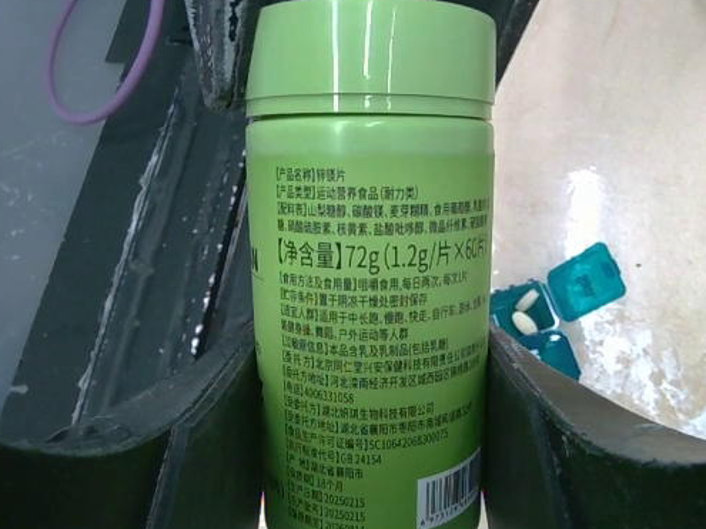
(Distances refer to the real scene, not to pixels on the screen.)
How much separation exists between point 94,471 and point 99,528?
0.033ft

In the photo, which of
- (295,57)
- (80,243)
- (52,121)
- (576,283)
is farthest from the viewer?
(52,121)

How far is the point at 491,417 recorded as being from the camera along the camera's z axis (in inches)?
4.59

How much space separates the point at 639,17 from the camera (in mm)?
347

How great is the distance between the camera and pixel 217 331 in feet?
1.115

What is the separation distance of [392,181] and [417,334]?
2.7 cm

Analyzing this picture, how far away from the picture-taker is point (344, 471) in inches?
4.02

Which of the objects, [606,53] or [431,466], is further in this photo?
[606,53]

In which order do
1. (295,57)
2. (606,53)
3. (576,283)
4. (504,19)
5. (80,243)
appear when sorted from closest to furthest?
1. (295,57)
2. (504,19)
3. (576,283)
4. (606,53)
5. (80,243)

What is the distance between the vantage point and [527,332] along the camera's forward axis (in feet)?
0.958

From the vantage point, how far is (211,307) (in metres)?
0.343

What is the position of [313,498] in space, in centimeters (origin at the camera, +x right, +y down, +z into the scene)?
(-0.7, 4.4, 10.6)

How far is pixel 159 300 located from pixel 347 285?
27.9 centimetres

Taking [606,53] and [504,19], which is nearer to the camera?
[504,19]

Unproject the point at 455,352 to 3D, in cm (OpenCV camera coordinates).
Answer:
(1.9, 1.6, 10.2)

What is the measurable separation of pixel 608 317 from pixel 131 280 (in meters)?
0.281

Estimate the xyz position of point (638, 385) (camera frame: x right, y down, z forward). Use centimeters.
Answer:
(14.6, 6.2, 28.0)

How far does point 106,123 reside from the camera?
39.8 centimetres

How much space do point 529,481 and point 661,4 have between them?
0.369m

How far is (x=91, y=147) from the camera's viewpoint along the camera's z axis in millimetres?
393

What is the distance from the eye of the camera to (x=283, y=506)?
112mm

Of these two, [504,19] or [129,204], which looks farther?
[129,204]

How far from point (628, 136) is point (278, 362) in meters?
0.297
